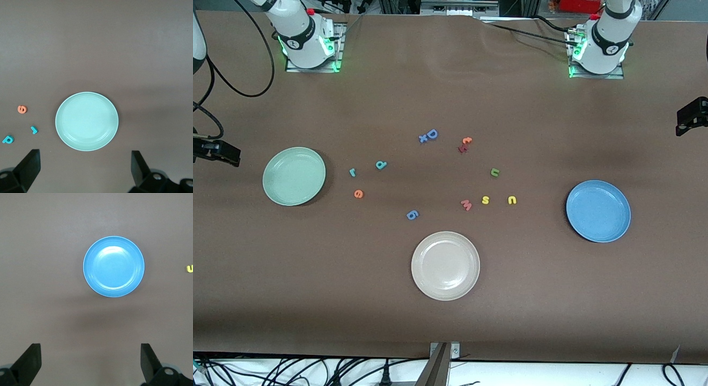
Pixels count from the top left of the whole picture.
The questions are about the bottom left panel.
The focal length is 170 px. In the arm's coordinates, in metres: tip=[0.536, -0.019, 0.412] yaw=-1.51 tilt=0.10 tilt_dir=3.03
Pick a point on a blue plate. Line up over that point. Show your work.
Blue plate: pixel (113, 266)
Going straight down, the gripper lands at: (101, 278)
Error right in the picture ≈ 0.042 m
Error up in the picture ≈ 0.037 m
Picture right, in the arm's axes = (cos(yaw), sin(yaw)) = (cos(-1.51), sin(-1.51)) = (0.061, -0.998)
Picture up, in the arm's axes = (-sin(yaw), cos(yaw)) = (0.998, 0.061)
Move = error right * picture right + error up * picture up = 0.042 * (0.061, -0.998) + 0.037 * (0.998, 0.061) = (0.039, -0.040) m
Target = tip + move = (0.536, -0.019) + (0.039, -0.040) = (0.575, -0.059) m
Length of the move = sqrt(0.039^2 + (-0.040)^2) = 0.056 m
Lined up already (within 0.02 m)? 0.056 >= 0.02, so no
